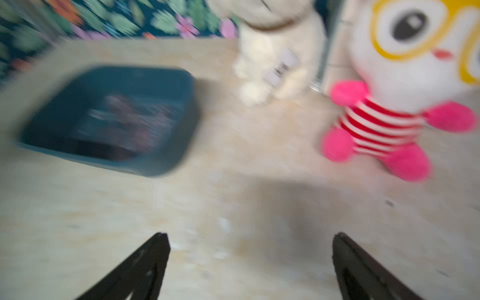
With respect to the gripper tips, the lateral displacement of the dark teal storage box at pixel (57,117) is 351 mm left.
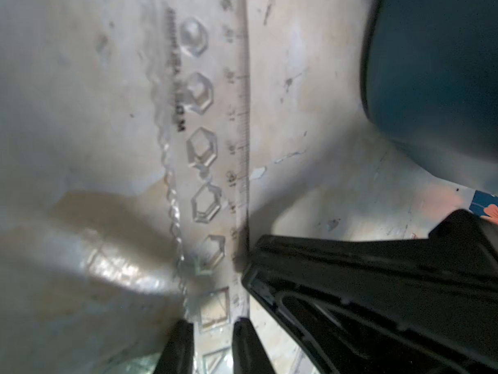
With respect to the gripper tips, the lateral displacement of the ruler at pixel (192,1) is 5 mm left.
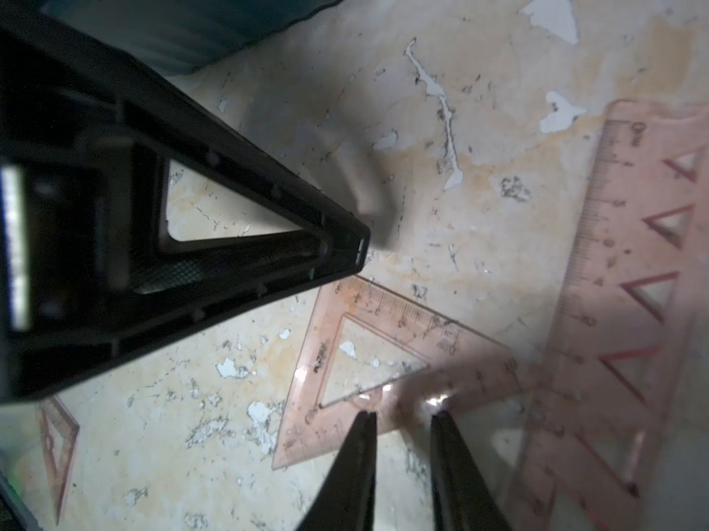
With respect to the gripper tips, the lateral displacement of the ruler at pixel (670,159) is 69 mm right.
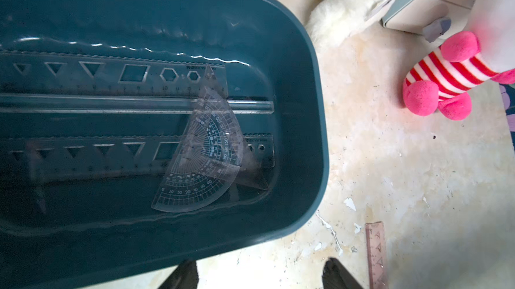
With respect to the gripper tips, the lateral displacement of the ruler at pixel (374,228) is 141 mm right.
